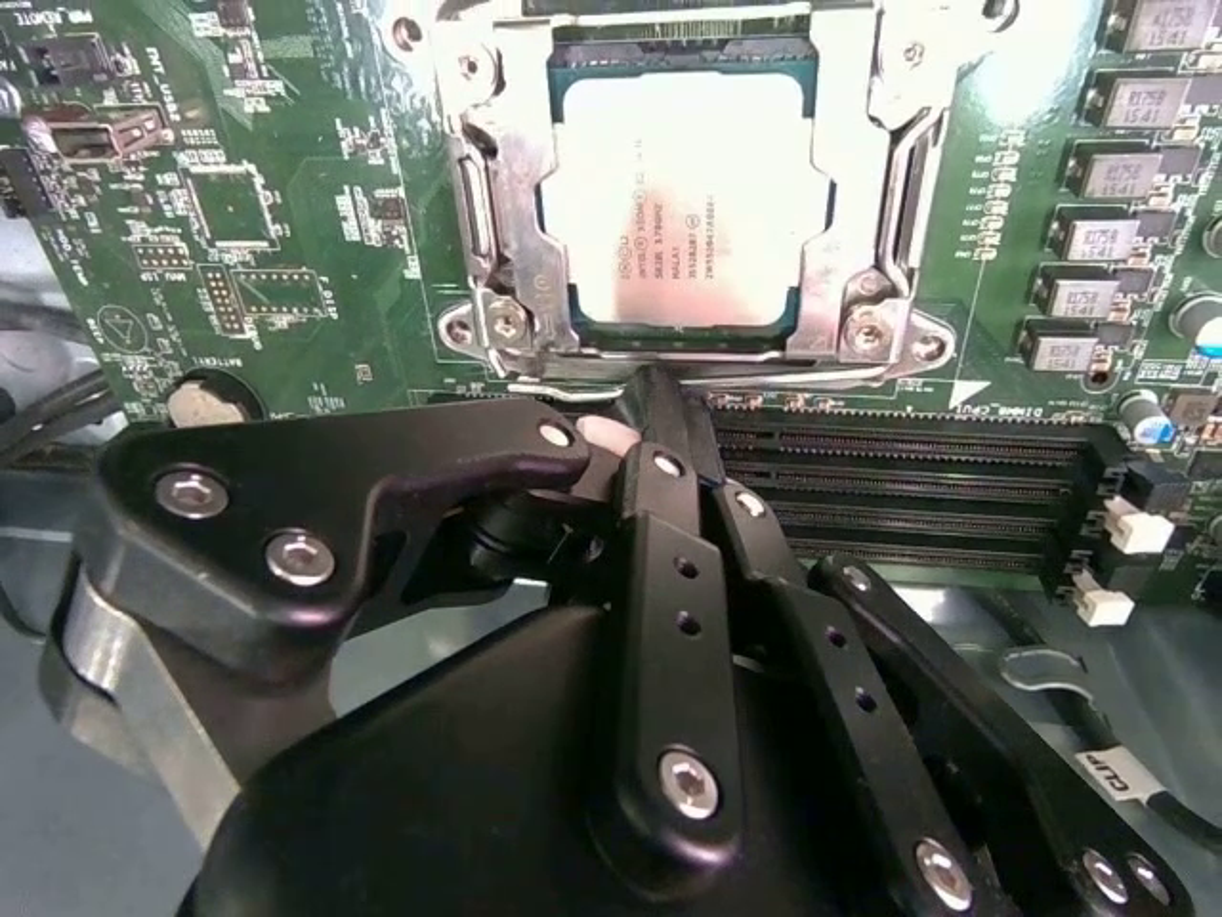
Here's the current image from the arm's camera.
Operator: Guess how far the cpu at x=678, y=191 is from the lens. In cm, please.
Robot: 13.0 centimeters
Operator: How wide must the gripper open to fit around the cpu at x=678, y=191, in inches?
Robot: 1.9 inches
